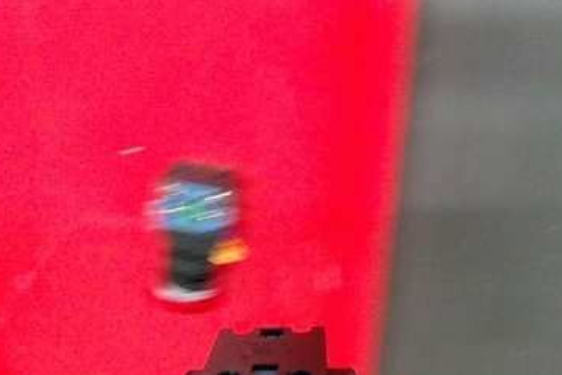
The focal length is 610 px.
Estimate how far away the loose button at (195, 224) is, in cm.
31.4
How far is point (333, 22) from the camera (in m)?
0.27
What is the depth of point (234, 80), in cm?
28.8
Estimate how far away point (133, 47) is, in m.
0.28
